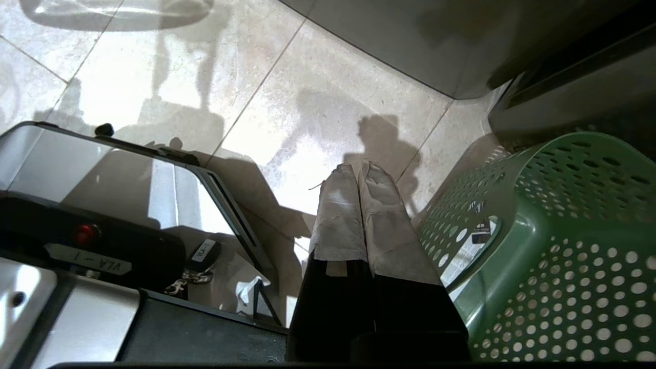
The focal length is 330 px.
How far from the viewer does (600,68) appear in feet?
1.143

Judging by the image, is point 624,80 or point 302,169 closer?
point 624,80

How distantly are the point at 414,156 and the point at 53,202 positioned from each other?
591 millimetres

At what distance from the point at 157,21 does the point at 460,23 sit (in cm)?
60.3

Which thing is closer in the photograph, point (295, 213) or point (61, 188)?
point (61, 188)

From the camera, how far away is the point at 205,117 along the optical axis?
0.681m

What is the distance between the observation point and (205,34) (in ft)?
2.221

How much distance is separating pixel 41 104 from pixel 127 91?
19.1 cm

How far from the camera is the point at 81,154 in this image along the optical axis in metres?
0.431

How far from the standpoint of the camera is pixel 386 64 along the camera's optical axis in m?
0.662

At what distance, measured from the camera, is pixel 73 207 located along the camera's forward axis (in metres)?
0.431

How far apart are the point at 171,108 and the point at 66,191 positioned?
30.2cm

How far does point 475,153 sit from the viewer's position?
2.180ft

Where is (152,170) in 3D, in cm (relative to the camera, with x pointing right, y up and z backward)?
(-23.0, 2.0, -42.9)

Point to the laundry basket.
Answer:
(553, 246)

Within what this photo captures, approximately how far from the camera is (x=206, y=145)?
0.682m

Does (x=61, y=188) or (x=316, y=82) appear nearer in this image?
(x=61, y=188)

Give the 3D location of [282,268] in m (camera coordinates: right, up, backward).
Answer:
(-0.098, -0.171, -0.686)
